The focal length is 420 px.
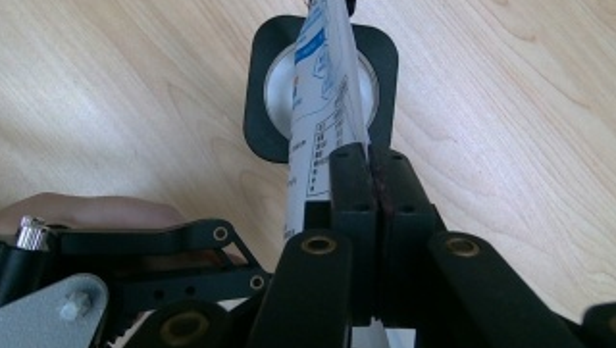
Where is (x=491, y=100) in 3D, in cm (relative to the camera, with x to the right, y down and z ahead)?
(13.3, -5.3, 29.4)

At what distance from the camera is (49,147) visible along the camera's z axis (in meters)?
0.28

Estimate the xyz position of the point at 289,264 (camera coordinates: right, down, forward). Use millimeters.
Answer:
(-3, 15, 69)

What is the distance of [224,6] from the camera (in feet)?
0.93

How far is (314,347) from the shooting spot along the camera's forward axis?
0.05 m

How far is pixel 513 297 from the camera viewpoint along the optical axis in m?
0.06

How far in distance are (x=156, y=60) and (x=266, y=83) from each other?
4.56 inches

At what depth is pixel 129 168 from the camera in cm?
28.1

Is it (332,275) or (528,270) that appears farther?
(528,270)

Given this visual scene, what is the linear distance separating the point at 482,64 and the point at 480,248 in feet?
0.85

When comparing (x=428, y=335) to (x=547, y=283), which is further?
(x=547, y=283)

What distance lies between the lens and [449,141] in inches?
11.51

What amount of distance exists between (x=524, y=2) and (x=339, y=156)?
0.27 meters

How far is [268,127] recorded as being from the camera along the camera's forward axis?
20.4 centimetres

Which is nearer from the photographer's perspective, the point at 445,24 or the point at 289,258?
the point at 289,258

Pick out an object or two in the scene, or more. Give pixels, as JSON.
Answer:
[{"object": "packet", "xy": [324, 99]}]

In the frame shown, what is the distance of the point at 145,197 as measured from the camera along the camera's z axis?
0.28m

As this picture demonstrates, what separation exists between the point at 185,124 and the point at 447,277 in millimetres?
246
